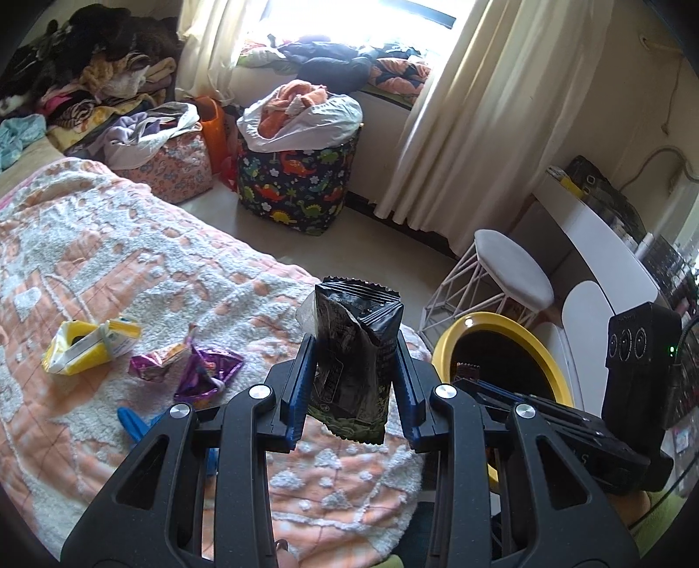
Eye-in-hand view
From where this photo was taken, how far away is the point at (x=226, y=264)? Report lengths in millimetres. Approximately 295 millimetres.
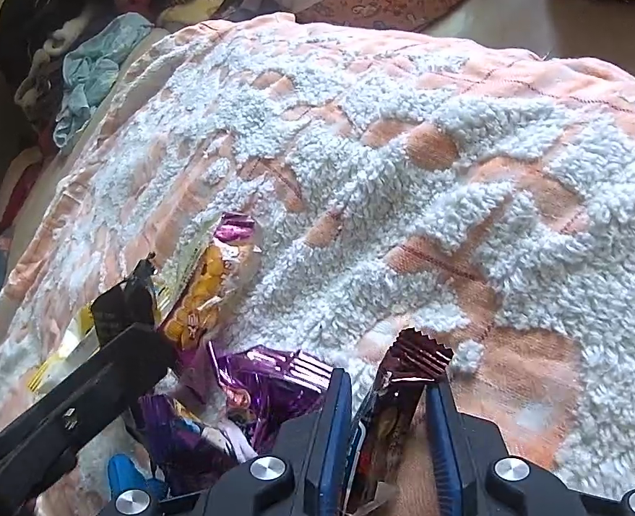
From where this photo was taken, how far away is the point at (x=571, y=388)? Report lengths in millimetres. Approximately 95 millimetres.
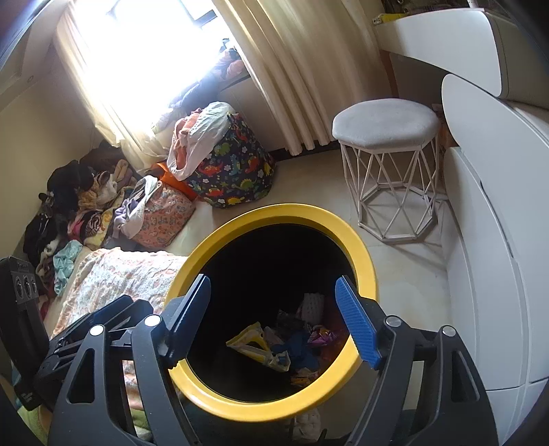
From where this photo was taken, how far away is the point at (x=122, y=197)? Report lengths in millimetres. Approximately 1491 millimetres.
